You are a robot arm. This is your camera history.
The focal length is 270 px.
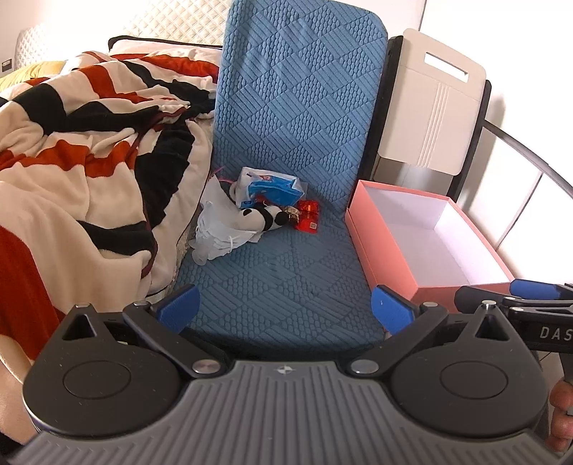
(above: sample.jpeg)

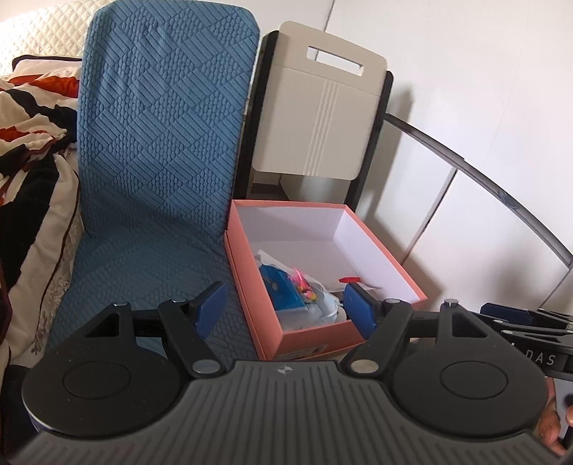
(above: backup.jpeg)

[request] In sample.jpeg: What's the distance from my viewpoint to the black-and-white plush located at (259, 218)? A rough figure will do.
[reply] It's 552 millimetres away.
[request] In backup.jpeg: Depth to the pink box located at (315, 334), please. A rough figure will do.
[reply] Close to 347 millimetres.
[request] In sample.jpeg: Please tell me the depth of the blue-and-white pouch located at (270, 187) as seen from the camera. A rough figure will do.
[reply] It's roughly 585 millimetres from the lens.
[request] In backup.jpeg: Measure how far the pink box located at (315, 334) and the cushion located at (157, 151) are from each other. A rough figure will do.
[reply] 447 millimetres or so.
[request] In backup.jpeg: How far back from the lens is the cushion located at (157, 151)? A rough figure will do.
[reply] Approximately 480 millimetres.
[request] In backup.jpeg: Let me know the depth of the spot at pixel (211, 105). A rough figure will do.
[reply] 468 millimetres or so.
